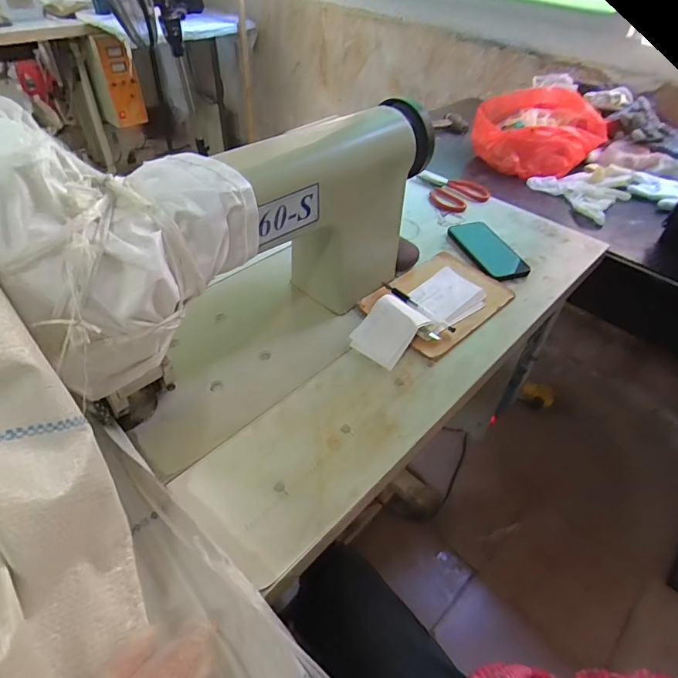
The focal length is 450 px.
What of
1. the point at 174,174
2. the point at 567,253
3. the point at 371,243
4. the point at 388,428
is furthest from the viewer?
the point at 567,253

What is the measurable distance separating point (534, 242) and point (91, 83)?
2.18 m

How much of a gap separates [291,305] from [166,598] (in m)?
0.39

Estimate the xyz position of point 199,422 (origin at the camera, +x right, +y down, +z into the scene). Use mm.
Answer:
(-158, 94, 508)

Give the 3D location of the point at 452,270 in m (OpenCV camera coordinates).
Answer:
(0.180, -0.108, 0.706)

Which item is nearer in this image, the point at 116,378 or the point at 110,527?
the point at 110,527

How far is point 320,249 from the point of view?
59.0cm

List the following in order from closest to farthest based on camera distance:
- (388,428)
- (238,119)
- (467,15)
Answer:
(388,428), (467,15), (238,119)

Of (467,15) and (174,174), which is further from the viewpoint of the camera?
(467,15)

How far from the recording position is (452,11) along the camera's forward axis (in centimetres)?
134.6

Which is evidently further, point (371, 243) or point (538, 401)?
point (538, 401)

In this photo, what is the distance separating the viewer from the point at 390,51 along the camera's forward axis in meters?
1.58

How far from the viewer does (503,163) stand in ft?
3.33

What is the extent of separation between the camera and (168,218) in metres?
0.38

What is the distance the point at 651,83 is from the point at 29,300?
4.533ft

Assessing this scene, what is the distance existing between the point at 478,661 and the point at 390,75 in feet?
5.88

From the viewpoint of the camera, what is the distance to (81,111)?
2.20 m

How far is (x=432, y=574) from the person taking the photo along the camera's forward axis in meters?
1.11

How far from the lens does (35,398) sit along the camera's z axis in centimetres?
30.6

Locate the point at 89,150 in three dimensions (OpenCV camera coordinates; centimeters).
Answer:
(-131.2, -98.8, 235.1)

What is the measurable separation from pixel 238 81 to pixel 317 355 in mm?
2172

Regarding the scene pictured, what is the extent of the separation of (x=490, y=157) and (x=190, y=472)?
934mm

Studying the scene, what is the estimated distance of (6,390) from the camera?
0.963ft
